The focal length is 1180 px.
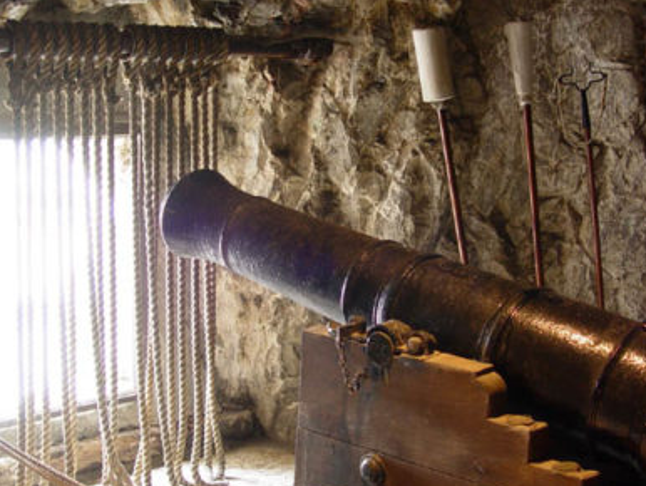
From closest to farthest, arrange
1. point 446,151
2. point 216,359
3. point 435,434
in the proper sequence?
point 435,434, point 446,151, point 216,359

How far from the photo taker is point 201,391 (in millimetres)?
5481

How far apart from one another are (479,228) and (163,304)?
5.03ft

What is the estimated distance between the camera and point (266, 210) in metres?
3.93

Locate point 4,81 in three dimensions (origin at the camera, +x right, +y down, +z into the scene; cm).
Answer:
(-138, -70, 514)

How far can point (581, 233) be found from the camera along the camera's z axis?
5345 millimetres

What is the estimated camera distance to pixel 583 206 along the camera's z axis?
17.5ft

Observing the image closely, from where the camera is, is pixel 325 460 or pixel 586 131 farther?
pixel 586 131

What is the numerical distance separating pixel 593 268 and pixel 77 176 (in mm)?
2303

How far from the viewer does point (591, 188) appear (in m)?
5.06

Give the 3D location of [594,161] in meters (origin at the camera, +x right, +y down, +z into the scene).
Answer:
(1.22, -0.36, 5.27)

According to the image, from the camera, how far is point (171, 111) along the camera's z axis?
4.99m

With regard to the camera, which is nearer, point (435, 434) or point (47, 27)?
point (435, 434)

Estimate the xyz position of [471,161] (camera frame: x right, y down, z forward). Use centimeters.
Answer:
(67, -37, 536)

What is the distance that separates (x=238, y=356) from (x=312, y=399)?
230 centimetres

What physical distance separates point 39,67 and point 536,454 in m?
2.42

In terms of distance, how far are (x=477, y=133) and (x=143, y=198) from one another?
5.09 feet

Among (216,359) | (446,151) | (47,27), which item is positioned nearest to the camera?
(47,27)

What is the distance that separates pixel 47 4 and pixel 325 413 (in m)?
2.49

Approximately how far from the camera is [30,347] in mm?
4565

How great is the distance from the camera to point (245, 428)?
584cm

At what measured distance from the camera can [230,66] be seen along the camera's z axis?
5544mm
